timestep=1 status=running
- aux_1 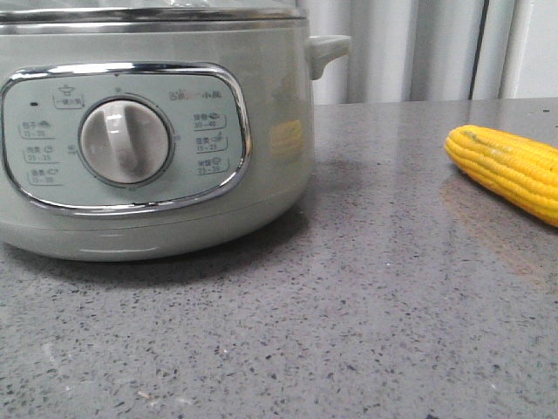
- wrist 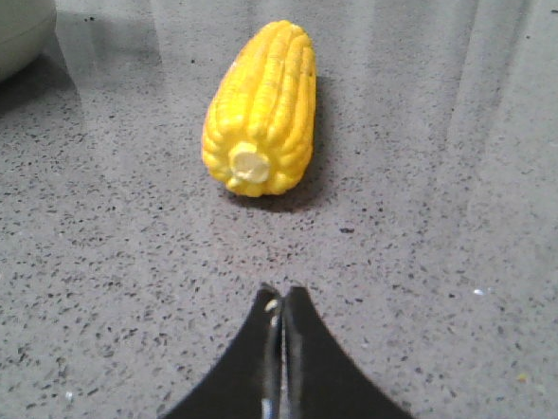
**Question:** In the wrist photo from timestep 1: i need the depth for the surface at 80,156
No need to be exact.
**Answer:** 10 inches.

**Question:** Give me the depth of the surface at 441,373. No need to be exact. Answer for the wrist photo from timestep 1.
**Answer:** Somewhere near 6 inches.

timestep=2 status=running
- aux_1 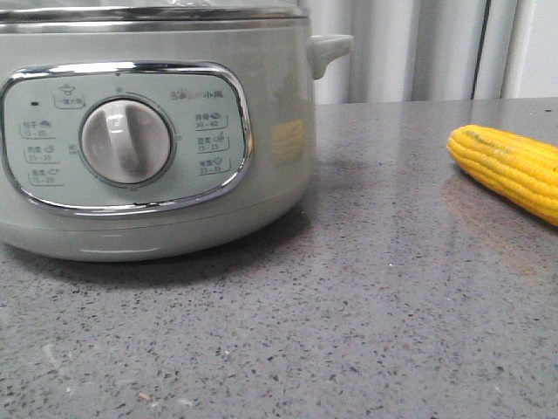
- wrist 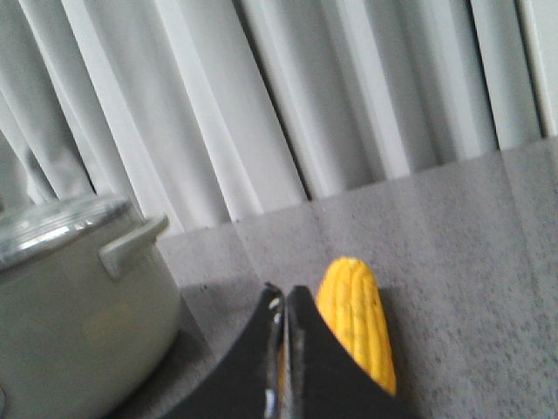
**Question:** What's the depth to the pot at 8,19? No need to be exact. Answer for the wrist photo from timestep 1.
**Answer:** Around 11 inches.

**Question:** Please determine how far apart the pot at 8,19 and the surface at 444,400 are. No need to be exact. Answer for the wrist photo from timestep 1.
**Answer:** I'd say 12 inches.

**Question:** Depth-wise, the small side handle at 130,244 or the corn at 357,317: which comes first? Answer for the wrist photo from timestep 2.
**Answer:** The closer one is the corn.

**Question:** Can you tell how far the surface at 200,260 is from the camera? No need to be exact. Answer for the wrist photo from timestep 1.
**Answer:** 8 inches.

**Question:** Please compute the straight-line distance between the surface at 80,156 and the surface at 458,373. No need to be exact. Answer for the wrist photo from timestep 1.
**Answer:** Just about 8 inches.

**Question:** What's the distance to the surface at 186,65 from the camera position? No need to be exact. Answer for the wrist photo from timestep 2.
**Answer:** Maybe 27 inches.

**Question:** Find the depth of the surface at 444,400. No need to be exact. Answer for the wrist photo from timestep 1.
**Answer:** About 6 inches.

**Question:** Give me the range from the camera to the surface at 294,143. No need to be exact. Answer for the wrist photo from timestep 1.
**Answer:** That's 8 inches.

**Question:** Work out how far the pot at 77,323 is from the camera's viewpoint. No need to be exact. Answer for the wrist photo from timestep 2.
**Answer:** It's 12 inches away.

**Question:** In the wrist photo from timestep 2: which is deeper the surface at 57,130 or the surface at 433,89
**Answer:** It would be the surface at 57,130.

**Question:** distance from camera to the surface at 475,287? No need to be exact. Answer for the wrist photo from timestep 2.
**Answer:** I'd estimate 13 inches.

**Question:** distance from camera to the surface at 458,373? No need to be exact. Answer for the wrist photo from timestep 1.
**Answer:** Somewhere near 6 inches.

